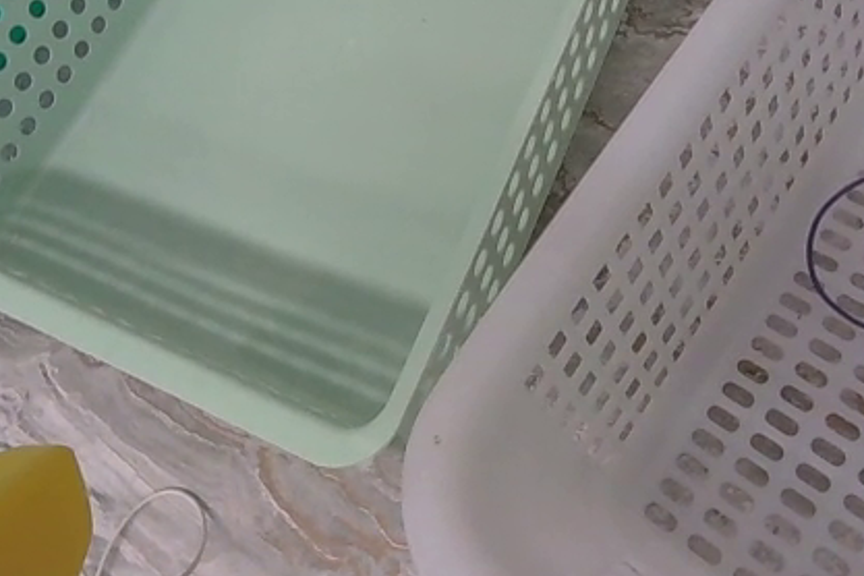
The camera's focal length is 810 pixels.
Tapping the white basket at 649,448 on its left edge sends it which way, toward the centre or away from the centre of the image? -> Away from the centre
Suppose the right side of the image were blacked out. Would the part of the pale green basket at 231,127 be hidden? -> No
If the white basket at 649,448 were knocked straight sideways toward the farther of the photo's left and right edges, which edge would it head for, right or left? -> Left
